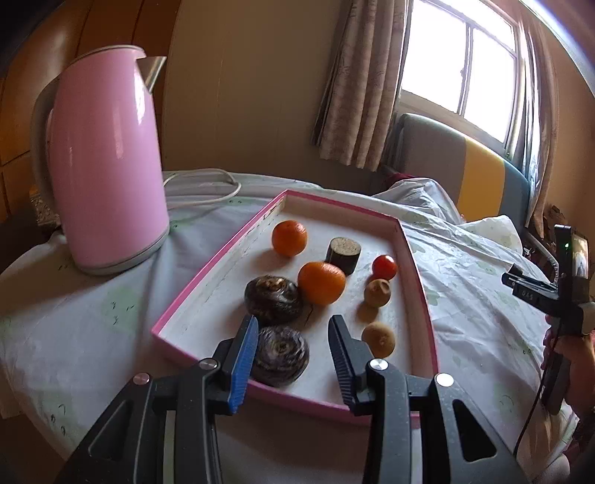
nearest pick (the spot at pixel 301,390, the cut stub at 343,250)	the spot at pixel 301,390
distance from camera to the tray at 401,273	25.6 cm
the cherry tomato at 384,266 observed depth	23.0 cm
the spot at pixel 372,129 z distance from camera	91.3 cm
